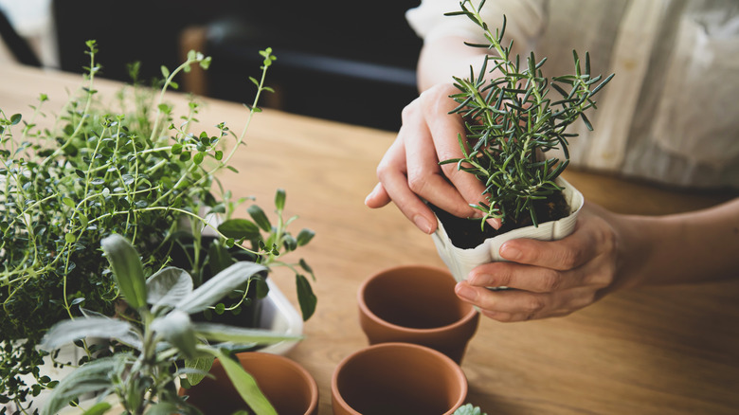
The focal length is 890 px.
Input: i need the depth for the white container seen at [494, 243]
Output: 0.579 metres
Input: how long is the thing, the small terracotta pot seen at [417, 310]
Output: 0.092 metres
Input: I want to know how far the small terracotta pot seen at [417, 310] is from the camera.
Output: 0.673 metres
